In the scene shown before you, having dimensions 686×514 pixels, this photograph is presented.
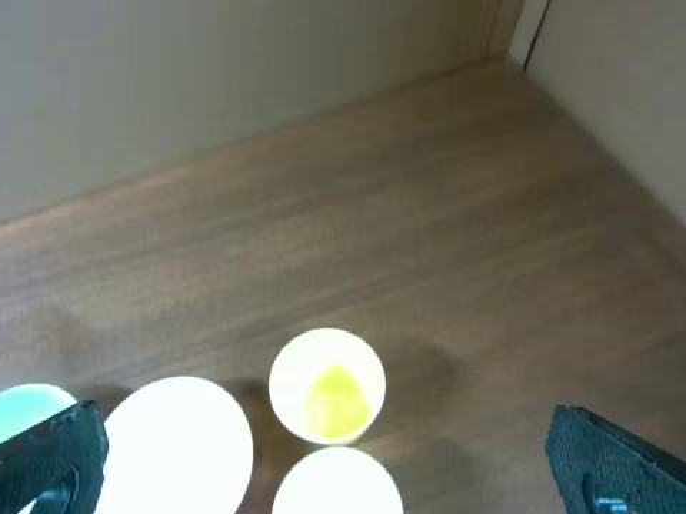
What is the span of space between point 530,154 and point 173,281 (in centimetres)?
40.6

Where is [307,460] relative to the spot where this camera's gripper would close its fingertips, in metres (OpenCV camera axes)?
(-0.020, 0.091, 0.190)

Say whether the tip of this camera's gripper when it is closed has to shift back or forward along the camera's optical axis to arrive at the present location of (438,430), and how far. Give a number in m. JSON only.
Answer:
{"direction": "forward", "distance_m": 0.273}

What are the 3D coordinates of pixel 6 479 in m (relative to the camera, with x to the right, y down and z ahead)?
(-0.048, 0.032, 0.066)

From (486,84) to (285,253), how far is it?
1.119 ft

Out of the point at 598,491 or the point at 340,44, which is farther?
the point at 340,44

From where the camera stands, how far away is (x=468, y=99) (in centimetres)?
57.0

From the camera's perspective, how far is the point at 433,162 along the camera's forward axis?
519 mm

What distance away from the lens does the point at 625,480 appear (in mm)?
73

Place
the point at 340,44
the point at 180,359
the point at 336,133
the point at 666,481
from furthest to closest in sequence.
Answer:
1. the point at 336,133
2. the point at 340,44
3. the point at 180,359
4. the point at 666,481

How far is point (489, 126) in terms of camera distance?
1.785ft

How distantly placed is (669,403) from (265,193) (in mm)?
417

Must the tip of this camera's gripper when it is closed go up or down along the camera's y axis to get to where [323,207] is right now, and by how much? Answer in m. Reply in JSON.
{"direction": "up", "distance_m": 0.087}

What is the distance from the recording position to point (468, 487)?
0.34m

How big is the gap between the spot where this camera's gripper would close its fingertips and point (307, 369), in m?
0.27

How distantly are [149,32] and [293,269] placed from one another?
25.3cm

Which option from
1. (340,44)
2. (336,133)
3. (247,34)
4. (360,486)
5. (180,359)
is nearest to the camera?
(360,486)

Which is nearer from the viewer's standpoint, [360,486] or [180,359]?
[360,486]

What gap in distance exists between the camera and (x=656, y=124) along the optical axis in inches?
17.97

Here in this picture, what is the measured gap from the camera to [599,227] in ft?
1.51

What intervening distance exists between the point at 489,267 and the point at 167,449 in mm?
324

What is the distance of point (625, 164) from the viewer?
0.50 metres

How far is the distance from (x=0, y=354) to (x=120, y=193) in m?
0.20

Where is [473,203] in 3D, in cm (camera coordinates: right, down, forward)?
(13.7, -5.6, 48.6)

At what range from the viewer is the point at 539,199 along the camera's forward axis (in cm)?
48.4

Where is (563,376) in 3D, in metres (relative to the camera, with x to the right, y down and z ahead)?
(0.183, 0.099, 0.385)

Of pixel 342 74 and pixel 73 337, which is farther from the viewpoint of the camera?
pixel 342 74
